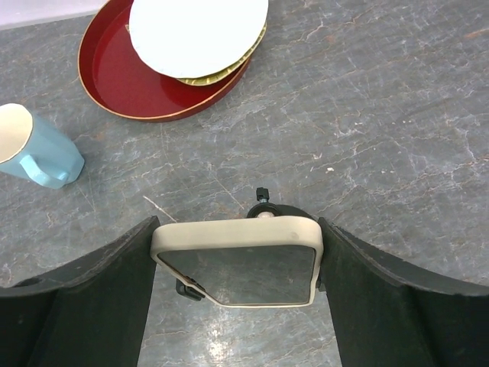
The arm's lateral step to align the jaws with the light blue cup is 24.3 centimeters to the left.
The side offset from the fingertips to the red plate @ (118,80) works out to 20.3 centimeters to the left.
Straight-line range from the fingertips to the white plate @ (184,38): 39.8 centimeters.
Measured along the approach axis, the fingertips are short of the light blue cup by 18.1 centimeters.
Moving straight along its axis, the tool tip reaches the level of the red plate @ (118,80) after 37.0 centimeters.
